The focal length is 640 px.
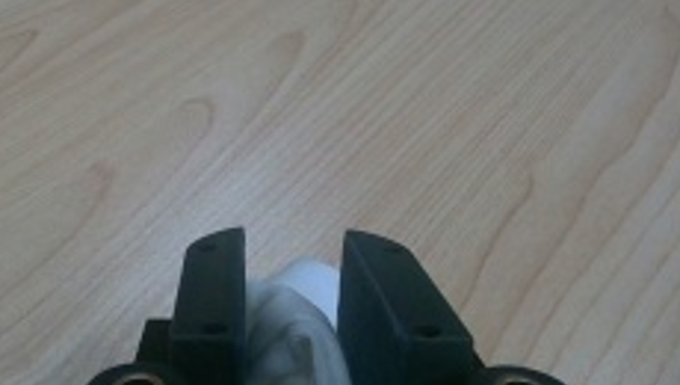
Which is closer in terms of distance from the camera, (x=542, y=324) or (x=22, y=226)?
(x=22, y=226)

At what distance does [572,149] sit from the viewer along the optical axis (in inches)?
8.95

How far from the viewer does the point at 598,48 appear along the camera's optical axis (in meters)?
0.269

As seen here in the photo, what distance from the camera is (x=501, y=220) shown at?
0.656 feet

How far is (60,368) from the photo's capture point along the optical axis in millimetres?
138

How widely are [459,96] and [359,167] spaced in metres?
0.054

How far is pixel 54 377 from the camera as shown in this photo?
136 mm

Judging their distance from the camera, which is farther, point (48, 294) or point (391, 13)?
point (391, 13)

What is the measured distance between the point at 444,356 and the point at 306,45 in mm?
174

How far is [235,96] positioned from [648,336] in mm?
137

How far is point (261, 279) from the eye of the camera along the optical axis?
156 millimetres

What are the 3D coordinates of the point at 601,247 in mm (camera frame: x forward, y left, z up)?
(202, -75, -16)

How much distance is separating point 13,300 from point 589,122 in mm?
194

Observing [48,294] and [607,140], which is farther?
[607,140]

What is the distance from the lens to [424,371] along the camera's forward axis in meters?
0.075

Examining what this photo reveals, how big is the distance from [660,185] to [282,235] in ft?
0.420

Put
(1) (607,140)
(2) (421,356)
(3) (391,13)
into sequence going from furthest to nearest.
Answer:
1. (3) (391,13)
2. (1) (607,140)
3. (2) (421,356)

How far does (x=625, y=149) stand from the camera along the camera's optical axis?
23.3 cm

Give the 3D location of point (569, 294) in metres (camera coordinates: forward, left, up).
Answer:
(0.188, -0.062, -0.028)

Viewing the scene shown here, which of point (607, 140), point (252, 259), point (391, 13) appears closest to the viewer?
point (252, 259)

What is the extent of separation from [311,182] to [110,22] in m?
0.095

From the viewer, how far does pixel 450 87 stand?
23.5cm

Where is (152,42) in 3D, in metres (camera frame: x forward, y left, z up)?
(0.216, 0.064, 0.051)
